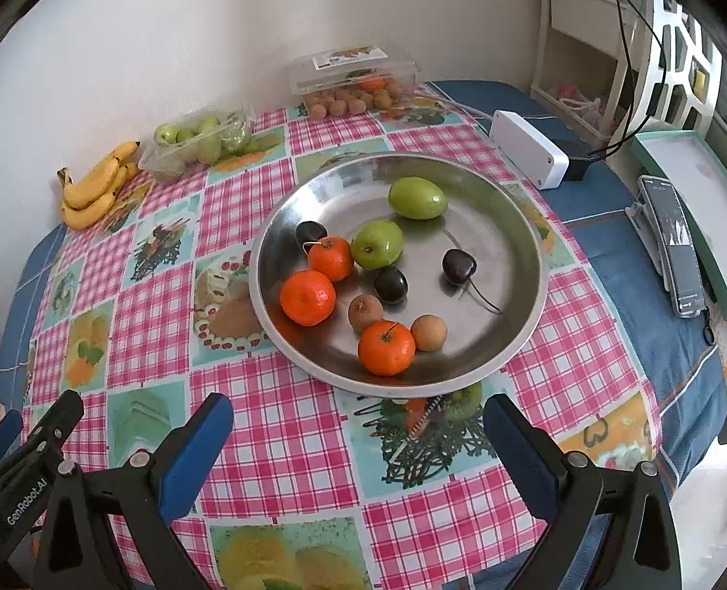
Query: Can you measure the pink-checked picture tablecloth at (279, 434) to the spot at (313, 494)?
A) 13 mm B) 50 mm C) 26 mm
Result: B
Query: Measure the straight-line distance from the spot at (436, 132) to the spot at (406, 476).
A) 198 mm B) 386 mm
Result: B
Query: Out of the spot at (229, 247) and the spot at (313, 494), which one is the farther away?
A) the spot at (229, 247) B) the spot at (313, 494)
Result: A
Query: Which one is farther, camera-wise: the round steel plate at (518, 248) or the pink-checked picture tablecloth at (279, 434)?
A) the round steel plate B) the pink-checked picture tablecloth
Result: A
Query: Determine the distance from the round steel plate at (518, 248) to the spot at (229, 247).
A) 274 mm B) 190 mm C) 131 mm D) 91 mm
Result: A
